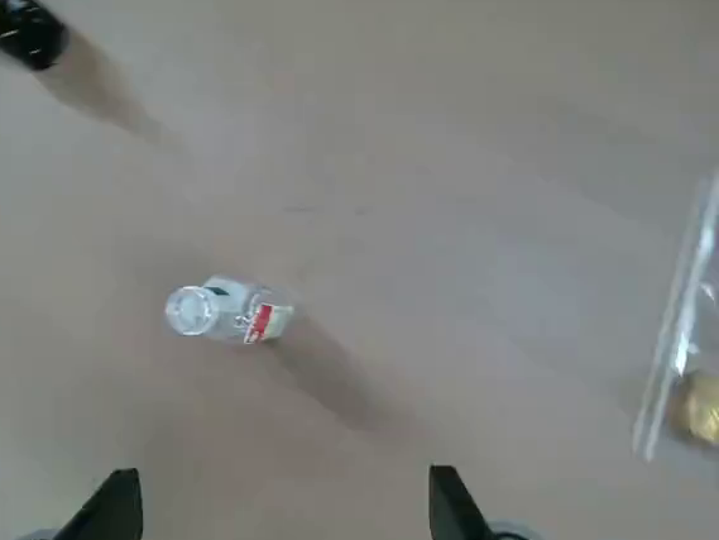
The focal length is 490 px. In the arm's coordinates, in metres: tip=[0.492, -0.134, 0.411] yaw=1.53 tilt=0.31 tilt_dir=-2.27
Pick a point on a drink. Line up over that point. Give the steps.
Drink: pixel (229, 309)
Where the gripper would land: (399, 371)
Offset right in the picture ≈ -0.136 m
Offset up in the picture ≈ 0.066 m
Picture right, in the arm's axes = (cos(yaw), sin(yaw)) = (cos(1.53), sin(1.53)) = (0.041, 0.999)
Picture up, in the arm's axes = (-sin(yaw), cos(yaw)) = (-0.999, 0.041)
Move = offset right * picture right + offset up * picture up = -0.136 * (0.041, 0.999) + 0.066 * (-0.999, 0.041) = (-0.072, -0.133) m
New position = tip + move = (0.492, -0.134) + (-0.072, -0.133) = (0.420, -0.267) m
Length of the move = sqrt((-0.072)^2 + (-0.133)^2) = 0.151 m
Lined up before moving (within 0.02 m)? 0.151 >= 0.02, so no
